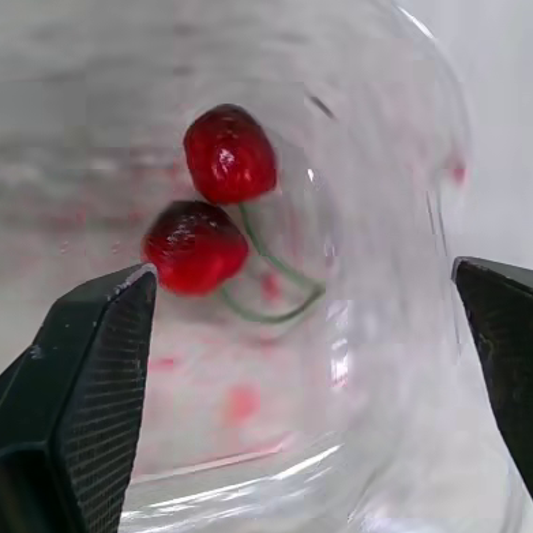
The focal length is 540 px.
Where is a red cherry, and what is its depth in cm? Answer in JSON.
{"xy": [228, 149], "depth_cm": 15.2}
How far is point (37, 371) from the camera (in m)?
0.064
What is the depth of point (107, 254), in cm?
16.8
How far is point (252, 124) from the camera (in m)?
0.159
